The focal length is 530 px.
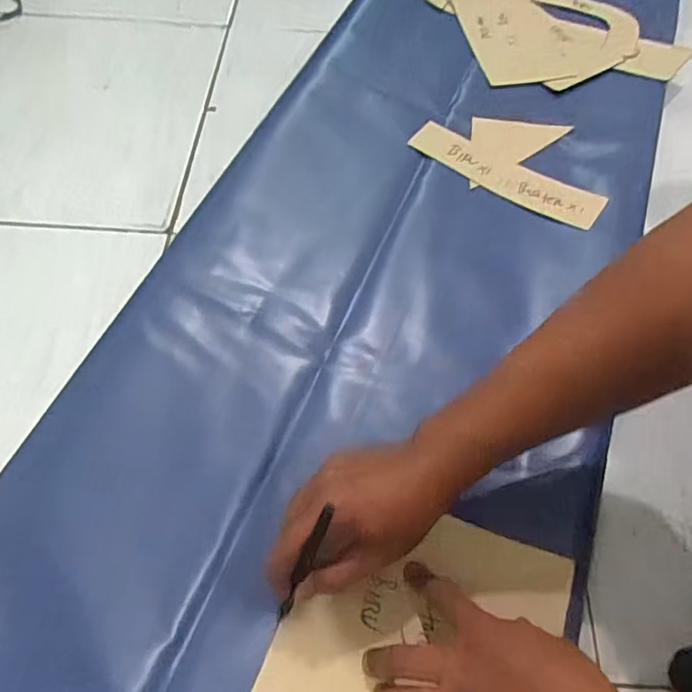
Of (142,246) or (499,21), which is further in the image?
(499,21)

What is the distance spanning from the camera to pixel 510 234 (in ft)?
1.91

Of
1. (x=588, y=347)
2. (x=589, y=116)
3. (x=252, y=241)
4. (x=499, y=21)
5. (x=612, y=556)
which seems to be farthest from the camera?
(x=499, y=21)

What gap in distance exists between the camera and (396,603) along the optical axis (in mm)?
400

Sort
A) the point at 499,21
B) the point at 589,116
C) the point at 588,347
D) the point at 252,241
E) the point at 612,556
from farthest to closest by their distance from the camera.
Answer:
the point at 499,21, the point at 589,116, the point at 252,241, the point at 612,556, the point at 588,347

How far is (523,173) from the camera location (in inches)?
24.65

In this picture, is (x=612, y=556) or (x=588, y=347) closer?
(x=588, y=347)

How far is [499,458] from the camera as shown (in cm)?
35.1

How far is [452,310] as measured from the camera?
545 millimetres

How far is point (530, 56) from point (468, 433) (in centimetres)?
65.3

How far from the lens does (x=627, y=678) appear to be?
0.39 metres

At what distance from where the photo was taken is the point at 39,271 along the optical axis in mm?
576

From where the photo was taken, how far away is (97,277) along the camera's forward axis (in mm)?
575

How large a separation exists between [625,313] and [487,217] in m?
0.32

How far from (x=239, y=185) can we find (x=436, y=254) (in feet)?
0.73

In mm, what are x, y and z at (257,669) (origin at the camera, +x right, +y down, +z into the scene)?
(-64, 233, 382)

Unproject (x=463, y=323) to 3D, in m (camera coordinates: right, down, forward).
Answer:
(0.120, -0.023, 0.539)

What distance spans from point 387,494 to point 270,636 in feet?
0.49

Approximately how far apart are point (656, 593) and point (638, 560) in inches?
1.10

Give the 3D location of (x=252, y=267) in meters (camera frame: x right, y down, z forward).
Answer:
(-0.094, -0.078, 0.530)

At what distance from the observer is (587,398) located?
330mm

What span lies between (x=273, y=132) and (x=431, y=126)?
0.634ft

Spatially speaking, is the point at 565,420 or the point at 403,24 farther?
the point at 403,24
